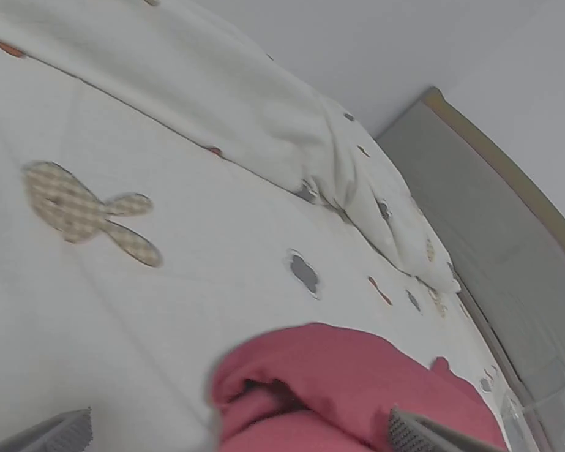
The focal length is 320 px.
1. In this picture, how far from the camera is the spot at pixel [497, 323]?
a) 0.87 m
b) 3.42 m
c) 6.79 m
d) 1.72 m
a) 0.87 m
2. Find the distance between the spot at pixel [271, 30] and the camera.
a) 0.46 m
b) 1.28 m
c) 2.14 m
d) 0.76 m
d) 0.76 m
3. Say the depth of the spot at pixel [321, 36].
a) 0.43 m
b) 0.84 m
b) 0.84 m
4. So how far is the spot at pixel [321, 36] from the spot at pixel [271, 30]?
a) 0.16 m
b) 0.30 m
a) 0.16 m
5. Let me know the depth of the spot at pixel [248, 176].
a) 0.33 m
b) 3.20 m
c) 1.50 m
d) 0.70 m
a) 0.33 m
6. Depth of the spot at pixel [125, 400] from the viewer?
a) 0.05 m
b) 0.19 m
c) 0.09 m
c) 0.09 m
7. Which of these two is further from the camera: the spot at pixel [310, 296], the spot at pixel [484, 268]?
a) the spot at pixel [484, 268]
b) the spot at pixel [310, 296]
a) the spot at pixel [484, 268]
